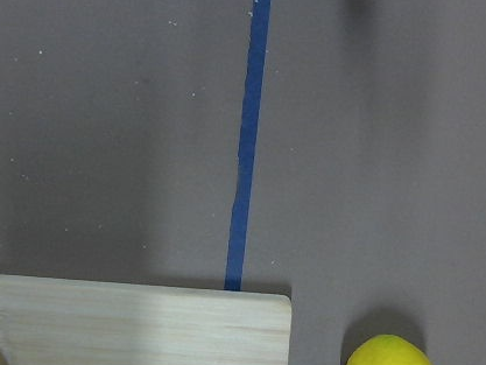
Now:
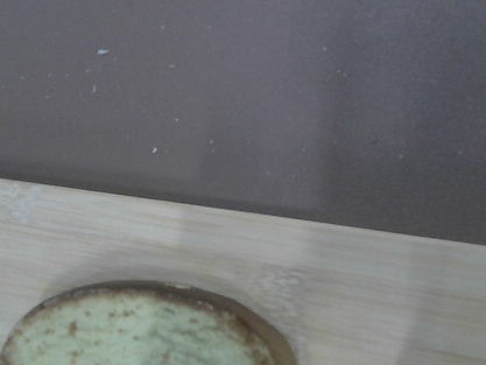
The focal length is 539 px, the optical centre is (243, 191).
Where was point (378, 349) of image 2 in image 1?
[52, 350]
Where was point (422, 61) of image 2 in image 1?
[73, 171]
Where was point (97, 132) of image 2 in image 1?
out of view
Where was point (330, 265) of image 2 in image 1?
[21, 306]
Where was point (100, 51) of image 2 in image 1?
out of view
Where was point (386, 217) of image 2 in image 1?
[58, 269]
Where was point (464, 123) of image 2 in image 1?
[100, 210]
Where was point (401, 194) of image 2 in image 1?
[66, 255]
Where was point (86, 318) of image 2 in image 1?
out of view
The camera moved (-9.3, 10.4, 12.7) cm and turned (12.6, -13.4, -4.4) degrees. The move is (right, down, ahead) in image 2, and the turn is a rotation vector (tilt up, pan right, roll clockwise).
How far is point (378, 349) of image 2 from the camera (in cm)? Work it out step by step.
In image 1: (52, 350)
Lens distortion: small
With the camera's turn undone = (52, 350) rotated by (-12.6, 13.4, 4.4) degrees = (159, 465)
Parallax in x = 159 - 378 = -219 px
Pixels from centre = 159 - 243 = -84 px
Depth = (focal length * move right - pixels from centre * move ahead) / parallax = (539 * (-9.3) - (-84) * 12.7) / (-219) = (-5012.7 - (-1066.8)) / (-219) = -3945.9 / (-219) = 18.0 cm
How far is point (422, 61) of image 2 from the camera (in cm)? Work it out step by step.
In image 1: (73, 171)
Lens distortion: small
With the camera's turn undone = (73, 171) rotated by (-12.6, 13.4, 4.4) degrees = (201, 281)
Parallax in x = 201 - 422 = -221 px
Pixels from centre = 201 - 243 = -42 px
Depth = (focal length * move right - pixels from centre * move ahead) / parallax = (539 * (-9.3) - (-42) * 12.7) / (-221) = (-5012.7 - (-533.4)) / (-221) = -4479.3 / (-221) = 20.3 cm
